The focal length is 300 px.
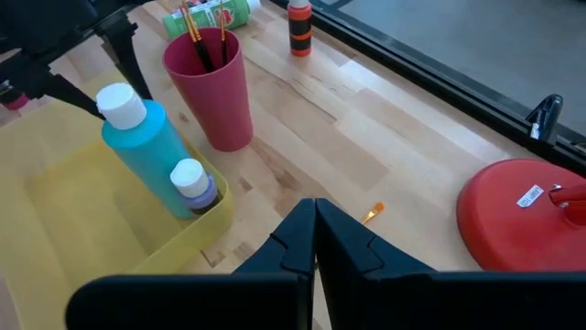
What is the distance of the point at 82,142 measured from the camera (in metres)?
0.39

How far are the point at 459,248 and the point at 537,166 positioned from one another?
0.12 m

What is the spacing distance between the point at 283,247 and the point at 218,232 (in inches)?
9.82

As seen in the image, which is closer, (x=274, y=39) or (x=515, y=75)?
(x=274, y=39)

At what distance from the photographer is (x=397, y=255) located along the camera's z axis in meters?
0.07

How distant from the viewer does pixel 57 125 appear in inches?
14.27

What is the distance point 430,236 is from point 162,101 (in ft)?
1.28

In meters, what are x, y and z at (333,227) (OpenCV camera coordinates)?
(0.012, 0.018, 0.081)

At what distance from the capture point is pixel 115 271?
0.991ft

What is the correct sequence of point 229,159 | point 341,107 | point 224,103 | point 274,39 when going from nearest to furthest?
point 224,103, point 229,159, point 341,107, point 274,39

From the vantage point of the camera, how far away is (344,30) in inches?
18.75

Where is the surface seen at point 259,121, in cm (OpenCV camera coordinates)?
(-4.2, -5.5, 40.1)

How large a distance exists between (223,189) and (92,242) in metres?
0.17

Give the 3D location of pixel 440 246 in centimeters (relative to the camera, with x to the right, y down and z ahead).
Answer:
(15.0, 8.4, 29.7)

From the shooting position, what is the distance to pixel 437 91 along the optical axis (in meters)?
0.40

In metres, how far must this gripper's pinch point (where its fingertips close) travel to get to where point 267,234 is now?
0.22

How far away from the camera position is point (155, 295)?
1.35 inches

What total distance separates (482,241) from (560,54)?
2.07 metres

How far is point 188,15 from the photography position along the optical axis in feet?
0.96

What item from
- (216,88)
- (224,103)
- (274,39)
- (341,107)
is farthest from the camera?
(274,39)

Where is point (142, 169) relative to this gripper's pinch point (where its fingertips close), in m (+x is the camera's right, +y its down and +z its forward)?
(-0.131, -0.013, 0.131)

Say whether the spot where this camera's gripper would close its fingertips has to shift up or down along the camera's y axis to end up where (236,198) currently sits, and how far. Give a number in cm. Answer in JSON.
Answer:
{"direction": "down", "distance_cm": 2.2}

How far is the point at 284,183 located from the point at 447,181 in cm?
18.5

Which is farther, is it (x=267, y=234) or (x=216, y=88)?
(x=267, y=234)

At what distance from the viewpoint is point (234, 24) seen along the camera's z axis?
50.3 centimetres

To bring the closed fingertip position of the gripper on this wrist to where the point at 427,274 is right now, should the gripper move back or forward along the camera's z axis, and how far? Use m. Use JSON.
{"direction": "back", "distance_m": 0.069}

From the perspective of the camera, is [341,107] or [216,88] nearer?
[216,88]
